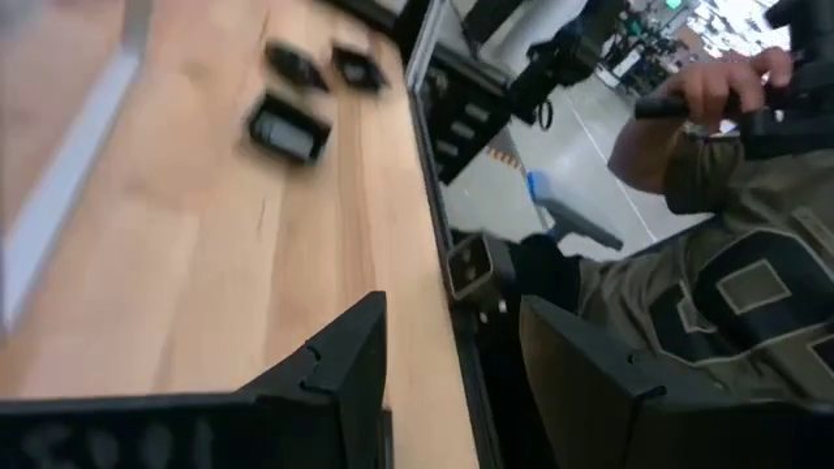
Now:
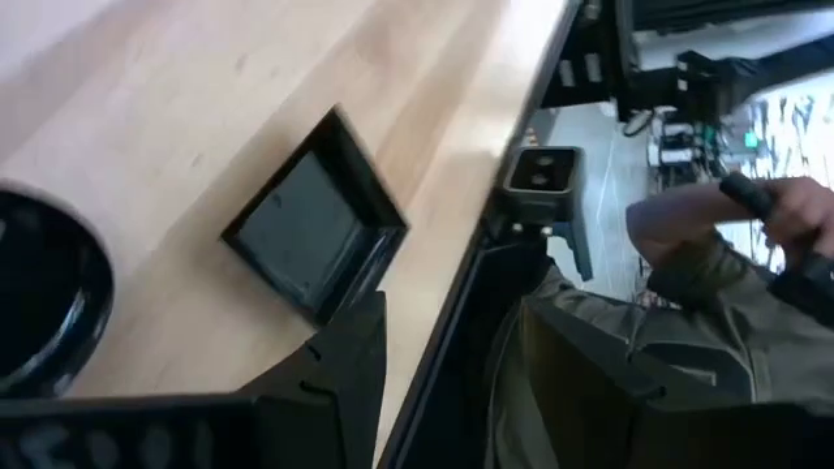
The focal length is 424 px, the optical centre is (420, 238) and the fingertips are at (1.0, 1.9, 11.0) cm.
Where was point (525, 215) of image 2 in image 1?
[483, 303]
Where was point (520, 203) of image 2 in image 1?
[473, 298]
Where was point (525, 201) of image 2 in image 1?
[474, 294]
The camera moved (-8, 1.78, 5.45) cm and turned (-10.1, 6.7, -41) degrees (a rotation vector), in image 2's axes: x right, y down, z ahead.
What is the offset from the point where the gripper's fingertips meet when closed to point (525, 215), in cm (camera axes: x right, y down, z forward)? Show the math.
In image 1: (483, 303)
Lens distortion: small
With the camera's turn undone = (483, 303) rotated by (10.1, -6.7, 41) degrees = (405, 242)
Disparity in x = 405 - 525 = -120 px
Pixels from centre = 405 - 420 = -15 px
Depth = (focal length · move right - pixels from centre · move ahead) / disparity = (424 · (-8) - (-15) · 5.45) / (-120) = (-3392 - (-81.75)) / (-120) = -3310.25 / (-120) = 27.6 cm
Right of the camera = (x - centre x) · depth / focal length = (525 - 420) · 27.6 / 424 = 6.8 cm
Down from the camera = (y - centre y) · depth / focal length = (215 - 238) · 27.6 / 424 = -1.5 cm
From the fingertips = (right, down, depth) - fingertips = (6.8, -1.5, 27.6) - (1.0, 1.9, 11.0) = (5.8, -3.4, 16.6) cm
Between the fingers? no
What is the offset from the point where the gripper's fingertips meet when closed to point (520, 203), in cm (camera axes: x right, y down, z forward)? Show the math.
In image 1: (473, 298)
Lens distortion: small
With the camera's turn undone = (473, 298) rotated by (10.1, -6.7, 41) degrees = (401, 232)
Disparity in x = 401 - 520 = -119 px
Pixels from centre = 401 - 420 = -19 px
Depth = (focal length · move right - pixels from centre · move ahead) / disparity = (424 · (-8) - (-19) · 5.45) / (-119) = (-3392 - (-103.55)) / (-119) = -3288.45 / (-119) = 27.6 cm
Right of the camera = (x - centre x) · depth / focal length = (520 - 420) · 27.6 / 424 = 6.5 cm
Down from the camera = (y - centre y) · depth / focal length = (203 - 238) · 27.6 / 424 = -2.3 cm
From the fingertips = (right, down, depth) - fingertips = (6.5, -2.3, 27.6) - (1.0, 1.9, 11.0) = (5.5, -4.2, 16.6) cm
Between the fingers? no
